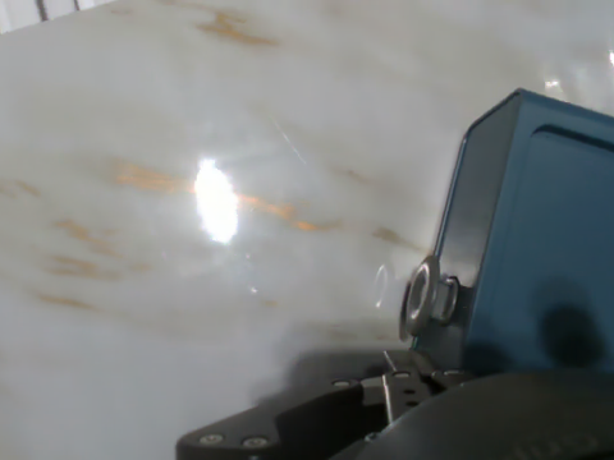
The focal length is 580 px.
Camera-to-surface at (518, 169) range (millimetres)? 256
Camera-to-surface at (459, 76) range (millimetres)? 339
Camera-to-surface at (238, 84) range (millimetres)? 327
Camera-to-surface at (50, 320) range (millimetres)? 307
Camera-to-surface at (399, 102) range (millimetres)? 334
Camera-to-surface at (526, 271) range (millimetres)? 255
Give the 3D distance separating the surface at (399, 102) and the surface at (50, 320). Measure in millimetres. 226
Need depth of the surface at (502, 263) from the camera. Measure in millimetres. 254
